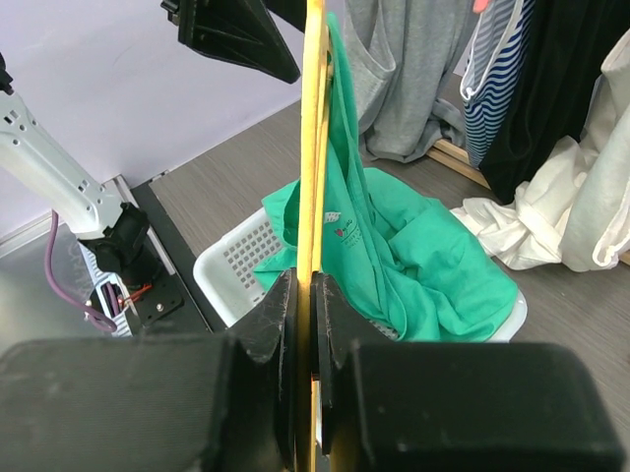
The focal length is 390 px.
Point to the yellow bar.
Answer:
(315, 147)

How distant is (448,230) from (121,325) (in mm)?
506

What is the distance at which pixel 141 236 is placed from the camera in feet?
1.873

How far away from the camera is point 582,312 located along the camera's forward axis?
1.624ft

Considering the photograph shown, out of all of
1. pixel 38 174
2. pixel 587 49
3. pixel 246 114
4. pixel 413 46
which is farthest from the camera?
pixel 246 114

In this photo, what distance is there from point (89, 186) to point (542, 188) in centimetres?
59.2

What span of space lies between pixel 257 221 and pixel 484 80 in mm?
333

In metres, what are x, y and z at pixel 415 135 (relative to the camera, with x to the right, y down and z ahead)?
(0.169, -0.170, 0.651)

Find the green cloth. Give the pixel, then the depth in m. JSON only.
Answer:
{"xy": [394, 236], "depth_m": 0.482}

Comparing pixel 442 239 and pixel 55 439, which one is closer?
pixel 55 439

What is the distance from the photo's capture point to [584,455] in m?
0.029

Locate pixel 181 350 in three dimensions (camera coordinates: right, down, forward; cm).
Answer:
(-1.2, 1.0, 3.4)

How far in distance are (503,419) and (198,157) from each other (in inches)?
34.56

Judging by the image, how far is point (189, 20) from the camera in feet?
0.813

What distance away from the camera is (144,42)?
72.2 centimetres

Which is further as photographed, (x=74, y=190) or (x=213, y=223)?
(x=213, y=223)

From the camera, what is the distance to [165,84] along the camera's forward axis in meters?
0.789

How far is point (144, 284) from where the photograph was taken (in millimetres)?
623

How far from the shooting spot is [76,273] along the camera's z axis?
2.238 feet
